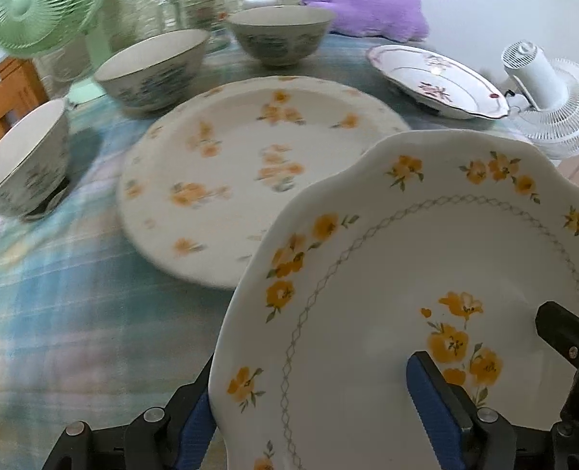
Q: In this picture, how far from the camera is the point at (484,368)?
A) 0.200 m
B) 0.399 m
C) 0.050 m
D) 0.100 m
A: D
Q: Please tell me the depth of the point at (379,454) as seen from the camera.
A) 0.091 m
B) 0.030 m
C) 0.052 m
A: A
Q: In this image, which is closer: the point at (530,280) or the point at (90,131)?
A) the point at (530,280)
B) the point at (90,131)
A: A
